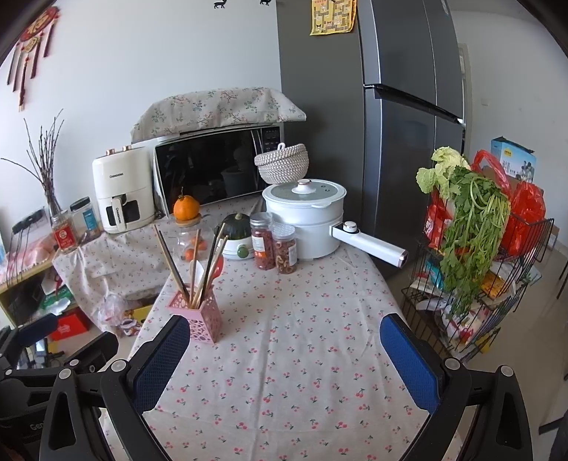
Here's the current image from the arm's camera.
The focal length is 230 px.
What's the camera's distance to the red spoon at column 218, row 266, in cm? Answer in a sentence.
The red spoon at column 218, row 266 sits 40.1 cm from the camera.

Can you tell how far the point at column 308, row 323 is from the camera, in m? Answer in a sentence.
The point at column 308, row 323 has a depth from the camera of 0.439 m.

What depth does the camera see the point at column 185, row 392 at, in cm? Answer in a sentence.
The point at column 185, row 392 appears at a camera distance of 29.4 cm.

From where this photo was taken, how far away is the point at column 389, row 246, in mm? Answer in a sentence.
The estimated depth of the point at column 389, row 246 from the camera is 487 mm.

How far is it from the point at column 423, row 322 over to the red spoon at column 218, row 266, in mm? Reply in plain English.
Straight-line distance, the point at column 423, row 322 to the red spoon at column 218, row 266: 558 mm.

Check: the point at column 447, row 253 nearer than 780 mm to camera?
Yes.

